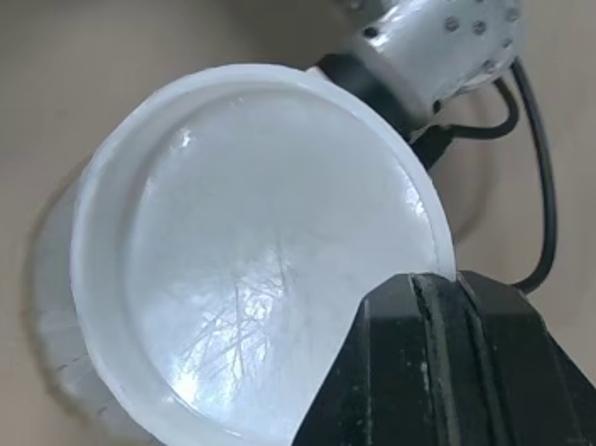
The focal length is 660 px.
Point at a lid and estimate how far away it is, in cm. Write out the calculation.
Pixel: (252, 200)
Opposite edges: (117, 397), (367, 107)
Span in the image = sqrt((367 - 117)**2 + (397 - 107)**2) = 383 px
Real span ~ 6.3 cm
Depth = focal length * real span / span in the image = 660 * 6.3 / 383 = 10.9 cm
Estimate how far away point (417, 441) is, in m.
0.060
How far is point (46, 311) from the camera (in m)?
0.248
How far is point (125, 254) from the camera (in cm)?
11.2
